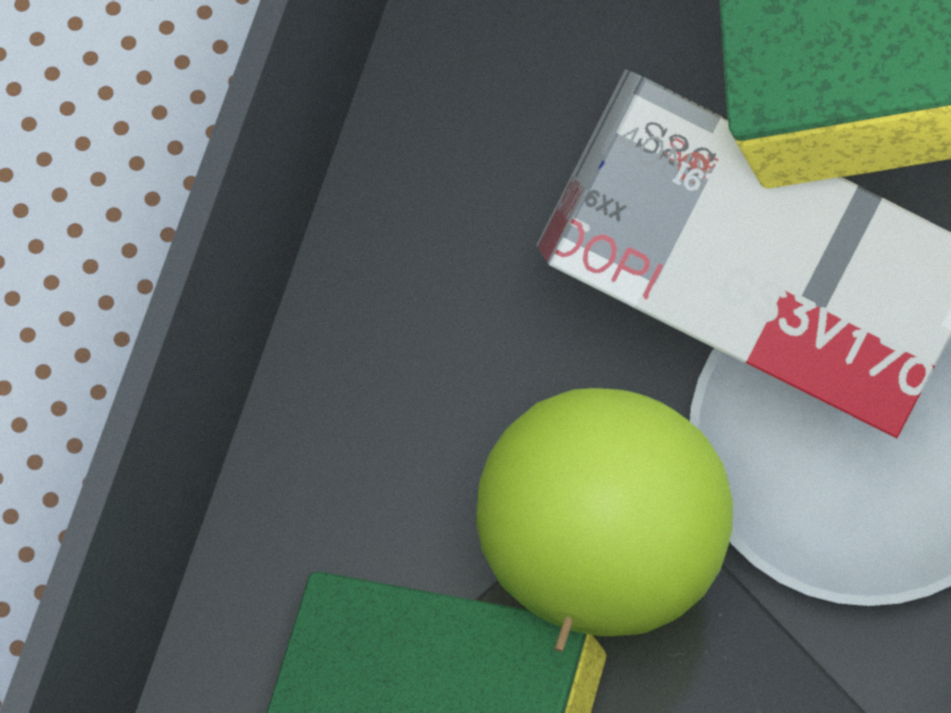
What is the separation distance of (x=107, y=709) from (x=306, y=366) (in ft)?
0.49

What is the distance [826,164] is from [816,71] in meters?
0.03

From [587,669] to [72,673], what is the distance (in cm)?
17.2

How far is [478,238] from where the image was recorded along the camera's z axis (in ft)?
3.96

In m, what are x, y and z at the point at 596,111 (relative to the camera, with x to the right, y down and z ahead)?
(0.041, -0.083, 1.222)

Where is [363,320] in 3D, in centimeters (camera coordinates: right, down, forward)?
(-3.7, -1.2, 119.9)

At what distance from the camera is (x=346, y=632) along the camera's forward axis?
1.13 metres

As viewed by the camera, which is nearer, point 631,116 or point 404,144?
point 631,116

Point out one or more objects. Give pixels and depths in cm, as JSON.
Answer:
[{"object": "box", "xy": [756, 256], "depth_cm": 109.1}]

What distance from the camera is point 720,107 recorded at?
1222 mm

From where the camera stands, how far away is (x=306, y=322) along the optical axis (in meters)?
1.20

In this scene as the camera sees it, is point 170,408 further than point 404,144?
No

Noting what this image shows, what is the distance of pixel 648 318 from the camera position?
3.931ft

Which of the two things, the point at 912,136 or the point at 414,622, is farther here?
the point at 414,622

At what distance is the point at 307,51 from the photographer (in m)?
1.11

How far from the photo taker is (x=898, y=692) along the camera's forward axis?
1.16 metres

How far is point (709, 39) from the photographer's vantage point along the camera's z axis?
123.0 centimetres

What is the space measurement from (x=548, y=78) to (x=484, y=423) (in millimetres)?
125
